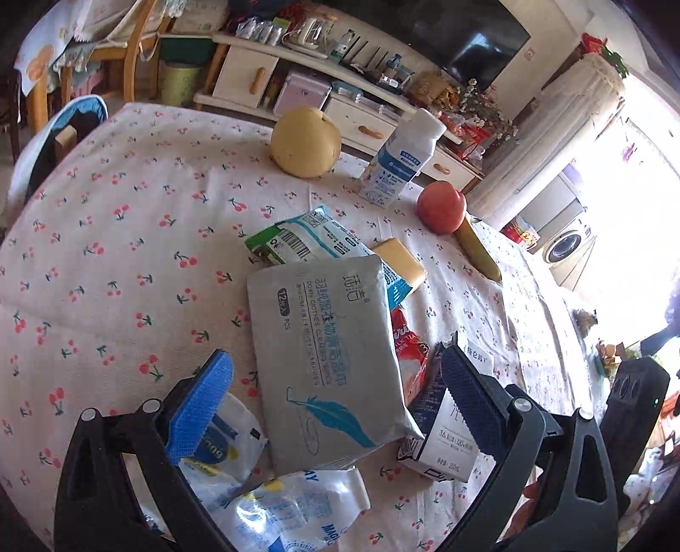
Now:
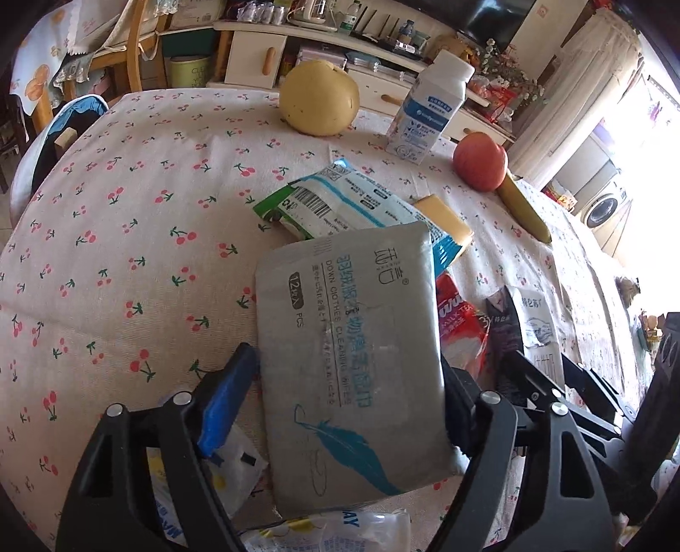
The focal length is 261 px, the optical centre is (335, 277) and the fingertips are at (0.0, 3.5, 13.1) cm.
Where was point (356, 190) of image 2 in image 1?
[331, 237]
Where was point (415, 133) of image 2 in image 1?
[385, 181]
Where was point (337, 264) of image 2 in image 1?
[315, 284]
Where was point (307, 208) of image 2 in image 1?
[291, 248]
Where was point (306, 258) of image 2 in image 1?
[291, 278]
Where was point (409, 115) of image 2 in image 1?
[382, 165]
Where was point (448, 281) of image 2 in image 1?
[399, 314]
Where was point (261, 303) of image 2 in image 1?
[254, 310]
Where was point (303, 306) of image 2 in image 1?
[289, 313]
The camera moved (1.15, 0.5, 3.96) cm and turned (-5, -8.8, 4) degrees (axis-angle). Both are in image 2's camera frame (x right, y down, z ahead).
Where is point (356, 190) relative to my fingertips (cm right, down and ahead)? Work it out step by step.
Match in image 1: (331, 237)
Lens distortion: too large to triangulate
Estimated depth ≈ 15.4 cm
Right of the camera ≈ 1.3 cm
Down from the camera ≈ -5.3 cm
From the fingertips = (right, down, depth) − fingertips = (1.3, -5.3, 15.4) − (0.0, 3.5, 13.1) = (1.3, -8.8, 2.3) cm
Between the fingers? no
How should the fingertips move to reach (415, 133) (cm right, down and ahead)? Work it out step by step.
Match in image 1: (385, 181)
Lens distortion: too large to triangulate
Estimated depth ≈ 23.6 cm
Right of the camera ≈ 8.4 cm
Down from the camera ≈ -15.2 cm
From the fingertips = (right, down, depth) − fingertips = (8.4, -15.2, 23.6) − (0.0, 3.5, 13.1) = (8.4, -18.7, 10.5) cm
Between the fingers? no
